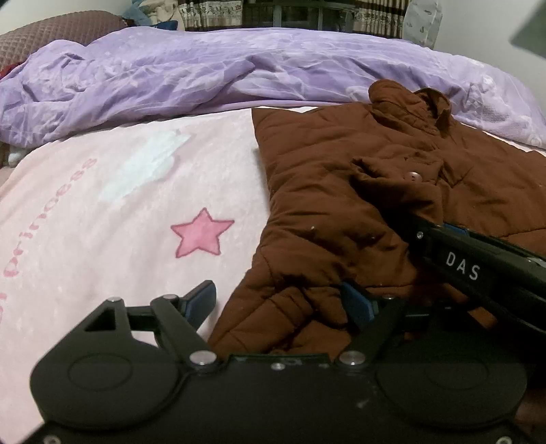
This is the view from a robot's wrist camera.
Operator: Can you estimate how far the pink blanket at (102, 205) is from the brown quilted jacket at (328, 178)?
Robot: Somewhere around 22.5 centimeters.
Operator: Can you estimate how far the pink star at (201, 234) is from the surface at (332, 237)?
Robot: Somewhere around 10.8 centimeters.
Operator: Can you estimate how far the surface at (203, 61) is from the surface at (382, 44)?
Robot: Somewhere around 42.6 centimeters.
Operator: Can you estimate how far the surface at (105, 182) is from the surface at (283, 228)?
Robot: Somewhere around 23.4 centimeters.
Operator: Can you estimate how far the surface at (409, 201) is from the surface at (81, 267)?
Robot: Somewhere around 25.9 centimeters.
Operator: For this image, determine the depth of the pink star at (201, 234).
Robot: 19.7 centimeters or so.
